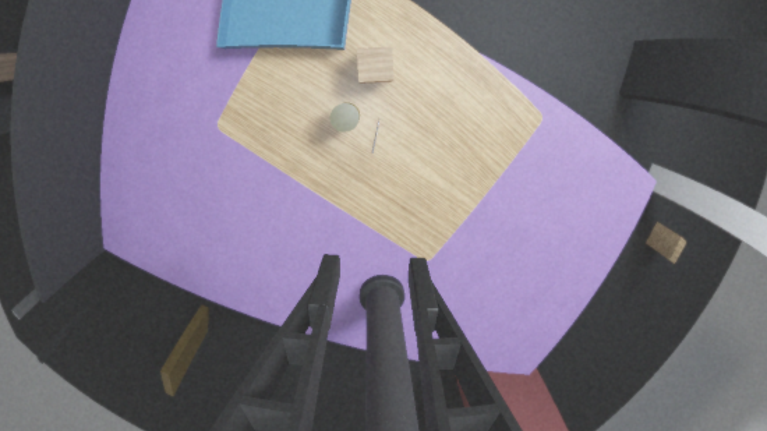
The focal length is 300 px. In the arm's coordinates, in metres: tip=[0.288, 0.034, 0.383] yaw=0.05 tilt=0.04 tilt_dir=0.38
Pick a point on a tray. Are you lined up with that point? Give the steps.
Tray: pixel (286, 7)
Spot straight below the gripper: (369, 149)
Gap right in the image ≈ -0.140 m
Gap up in the image ≈ 0.235 m
Image right, in the arm's axes = (cos(yaw), sin(yaw)) = (cos(0.05), sin(0.05)) = (0.999, 0.050)
Image up, in the arm's axes = (-sin(yaw), cos(yaw)) = (-0.050, 0.999)
Move = gap right * image right + gap up * image up = -0.140 * (0.999, 0.050) + 0.235 * (-0.050, 0.999) = (-0.152, 0.228) m
New position = tip + move = (0.288, 0.034) + (-0.152, 0.228) = (0.136, 0.262) m
Length of the move = sqrt((-0.152)^2 + 0.228^2) = 0.274 m
Lined up (within 0.02 m)? 0.274 >= 0.02, so no
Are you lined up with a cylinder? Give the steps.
Cylinder: pixel (345, 117)
Spot straight below the gripper: (369, 149)
Gap right in the image ≈ -0.036 m
Gap up in the image ≈ 0.054 m
Image right, in the arm's axes = (cos(yaw), sin(yaw)) = (cos(0.05), sin(0.05)) = (0.999, 0.050)
Image up, in the arm's axes = (-sin(yaw), cos(yaw)) = (-0.050, 0.999)
Move = gap right * image right + gap up * image up = -0.036 * (0.999, 0.050) + 0.054 * (-0.050, 0.999) = (-0.039, 0.052) m
New position = tip + move = (0.288, 0.034) + (-0.039, 0.052) = (0.249, 0.086) m
Length of the move = sqrt((-0.039)^2 + 0.052^2) = 0.065 m
Lined up (within 0.02 m)? 0.065 >= 0.02, so no
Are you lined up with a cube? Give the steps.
Cube: pixel (375, 64)
Spot straight below the gripper: (369, 149)
Gap right in the image ≈ 0.004 m
Gap up in the image ≈ 0.132 m
Image right, in the arm's axes = (cos(yaw), sin(yaw)) = (cos(0.05), sin(0.05)) = (0.999, 0.050)
Image up, in the arm's axes = (-sin(yaw), cos(yaw)) = (-0.050, 0.999)
Move = gap right * image right + gap up * image up = 0.004 * (0.999, 0.050) + 0.132 * (-0.050, 0.999) = (-0.003, 0.132) m
New position = tip + move = (0.288, 0.034) + (-0.003, 0.132) = (0.285, 0.166) m
Length of the move = sqrt((-0.003)^2 + 0.132^2) = 0.132 m
Lined up (within 0.02 m)? 0.132 >= 0.02, so no
